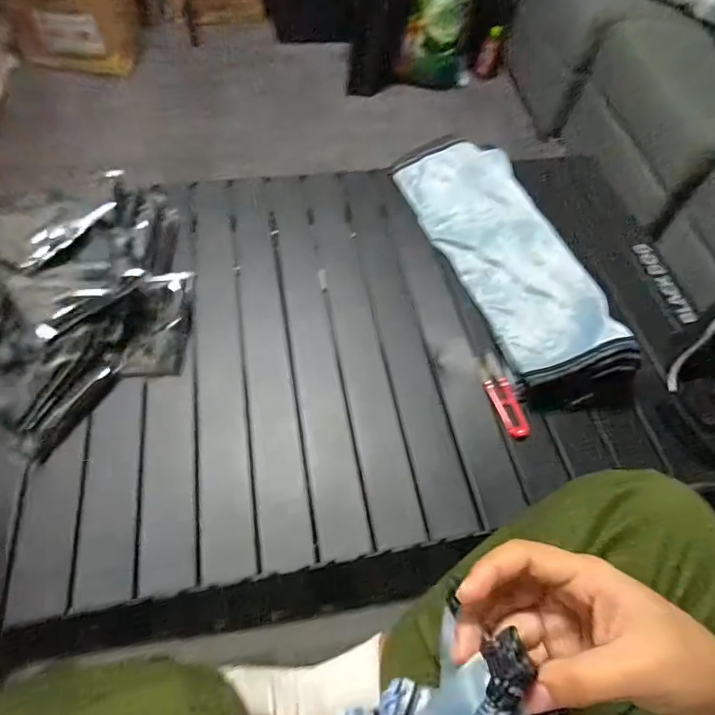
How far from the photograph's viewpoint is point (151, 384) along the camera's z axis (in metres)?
0.55

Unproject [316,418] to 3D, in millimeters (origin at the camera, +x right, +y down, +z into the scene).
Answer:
(-48, 71, 549)

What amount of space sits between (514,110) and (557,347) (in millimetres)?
1316

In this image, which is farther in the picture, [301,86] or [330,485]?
[301,86]

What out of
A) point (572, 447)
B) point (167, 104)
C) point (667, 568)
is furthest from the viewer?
point (167, 104)

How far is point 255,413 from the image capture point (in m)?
0.55

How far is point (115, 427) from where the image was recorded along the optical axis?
20.75 inches

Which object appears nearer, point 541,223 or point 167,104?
point 541,223

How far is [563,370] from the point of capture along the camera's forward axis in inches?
20.61

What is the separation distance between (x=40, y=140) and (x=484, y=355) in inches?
69.48

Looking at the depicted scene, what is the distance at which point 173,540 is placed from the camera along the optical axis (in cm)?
47.3

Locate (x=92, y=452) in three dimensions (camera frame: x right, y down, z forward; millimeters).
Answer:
(-290, 104, 513)

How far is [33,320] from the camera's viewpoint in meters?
0.52

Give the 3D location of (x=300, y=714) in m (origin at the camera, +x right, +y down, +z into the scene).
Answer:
(-0.053, 0.331, 0.434)

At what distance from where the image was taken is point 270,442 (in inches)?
20.87

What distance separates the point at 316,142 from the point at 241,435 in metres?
1.65

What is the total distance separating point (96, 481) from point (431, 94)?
1666 mm

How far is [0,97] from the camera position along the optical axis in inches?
59.19

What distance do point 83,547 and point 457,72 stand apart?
1.78m

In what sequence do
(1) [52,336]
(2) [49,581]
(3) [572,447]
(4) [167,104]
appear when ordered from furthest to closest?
(4) [167,104] > (3) [572,447] > (1) [52,336] > (2) [49,581]

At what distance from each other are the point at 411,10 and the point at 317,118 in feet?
1.62

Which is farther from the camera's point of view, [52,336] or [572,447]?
[572,447]

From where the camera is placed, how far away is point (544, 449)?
55.0 cm
